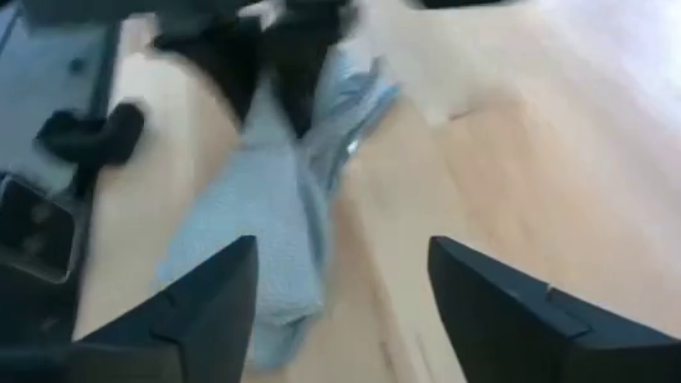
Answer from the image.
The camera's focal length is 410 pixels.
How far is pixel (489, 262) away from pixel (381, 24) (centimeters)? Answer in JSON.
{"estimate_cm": 20.6}
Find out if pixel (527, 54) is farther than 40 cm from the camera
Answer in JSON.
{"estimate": false}
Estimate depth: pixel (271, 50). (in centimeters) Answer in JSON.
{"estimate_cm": 16.3}
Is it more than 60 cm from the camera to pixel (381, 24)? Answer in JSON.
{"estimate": false}
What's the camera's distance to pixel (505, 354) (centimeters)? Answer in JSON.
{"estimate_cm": 7.6}
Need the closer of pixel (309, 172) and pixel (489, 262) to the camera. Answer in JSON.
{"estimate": "pixel (489, 262)"}
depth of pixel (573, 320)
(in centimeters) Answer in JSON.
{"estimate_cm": 6.7}
